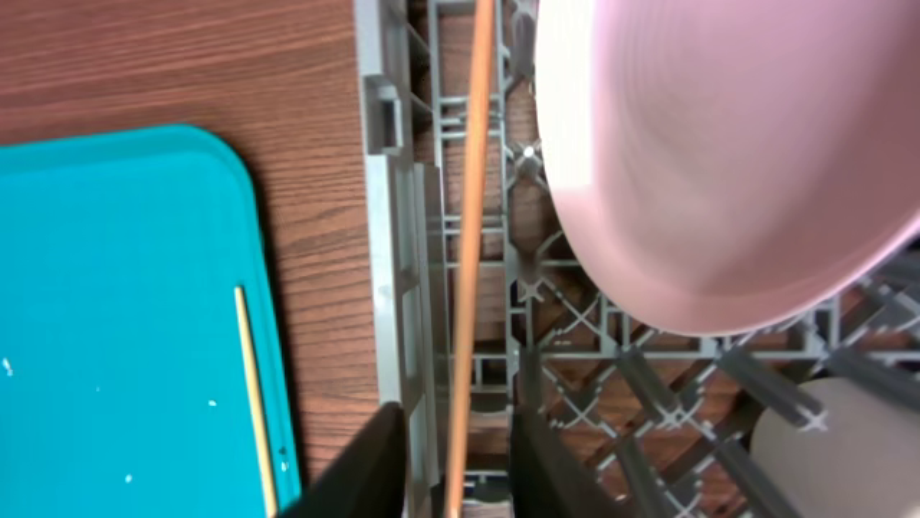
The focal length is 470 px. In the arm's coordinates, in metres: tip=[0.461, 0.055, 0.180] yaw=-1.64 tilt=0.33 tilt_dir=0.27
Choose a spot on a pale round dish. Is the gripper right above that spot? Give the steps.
Pale round dish: at (863, 446)
Going straight down, the gripper lands at: (492, 282)
Error right in the image ≈ 0.155 m
Error up in the image ≈ -0.052 m
Image right, in the arm's axes = (cos(yaw), sin(yaw)) = (cos(-1.64), sin(-1.64)) = (-0.069, -0.998)
Image up, in the arm's axes = (-sin(yaw), cos(yaw)) = (0.998, -0.069)
Move = error right × image right + error up × image up = 0.155 × (-0.069, -0.998) + (-0.052) × (0.998, -0.069) = (-0.063, -0.151) m
Target = tip + move = (0.461, 0.055) + (-0.063, -0.151) = (0.398, -0.096) m
Length of the move = √((-0.063)² + (-0.151)²) = 0.164 m
Lined up (within 0.02 m)? 0.164 ≥ 0.02, so no
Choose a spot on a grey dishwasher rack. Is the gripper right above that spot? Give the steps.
Grey dishwasher rack: at (385, 216)
Going straight down, the gripper lands at: (492, 282)
Error right in the image ≈ -0.038 m
Error up in the image ≈ 0.039 m
Image right, in the arm's axes = (cos(yaw), sin(yaw)) = (cos(-1.64), sin(-1.64)) = (-0.069, -0.998)
Image up, in the arm's axes = (-sin(yaw), cos(yaw)) = (0.998, -0.069)
Move = error right × image right + error up × image up = -0.038 × (-0.069, -0.998) + 0.039 × (0.998, -0.069) = (0.042, 0.035) m
Target = tip + move = (0.461, 0.055) + (0.042, 0.035) = (0.503, 0.090) m
Length of the move = √(0.042² + 0.035²) = 0.055 m
Lined up (within 0.02 m)? 0.055 ≥ 0.02, so no
